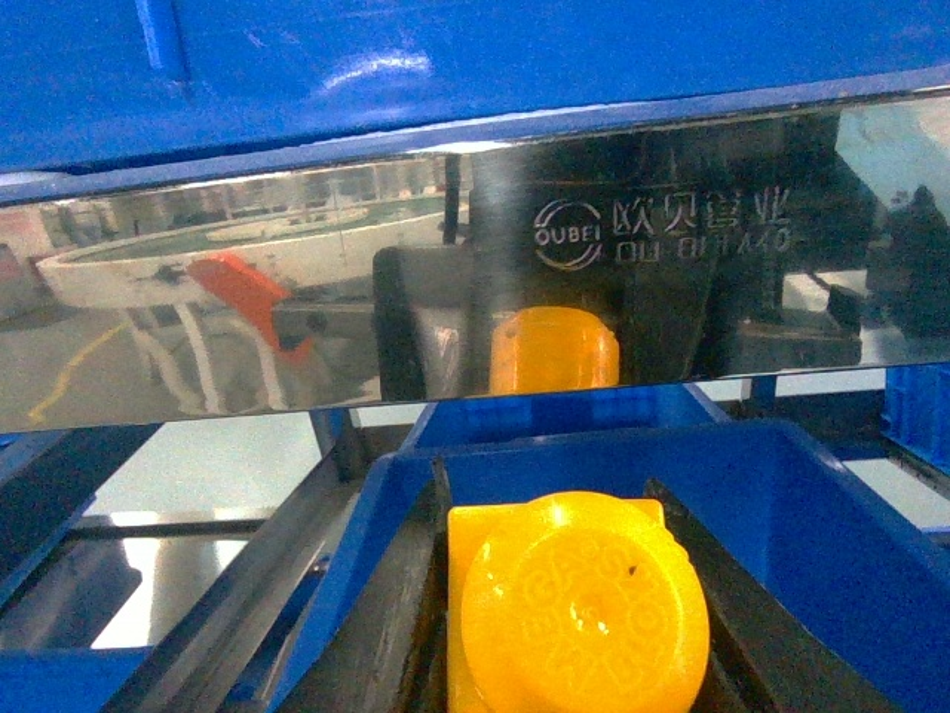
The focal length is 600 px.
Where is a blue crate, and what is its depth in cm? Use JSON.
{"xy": [831, 507], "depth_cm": 42.6}
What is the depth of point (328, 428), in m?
0.923
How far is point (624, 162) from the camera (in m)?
0.127
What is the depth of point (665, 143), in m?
0.124
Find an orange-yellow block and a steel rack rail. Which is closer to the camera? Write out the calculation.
Orange-yellow block: pixel (579, 609), depth ≈ 6.6 cm
Steel rack rail: pixel (668, 268), depth ≈ 13.7 cm
Compare the depths: 6.6 < 13.7
Closer: orange-yellow block
